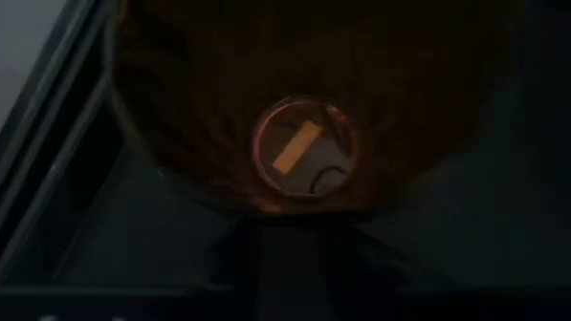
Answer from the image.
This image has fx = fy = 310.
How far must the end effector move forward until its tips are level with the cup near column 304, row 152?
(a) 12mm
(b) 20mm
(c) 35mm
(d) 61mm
(d) 61mm
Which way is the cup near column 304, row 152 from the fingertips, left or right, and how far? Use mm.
Right by 9mm.
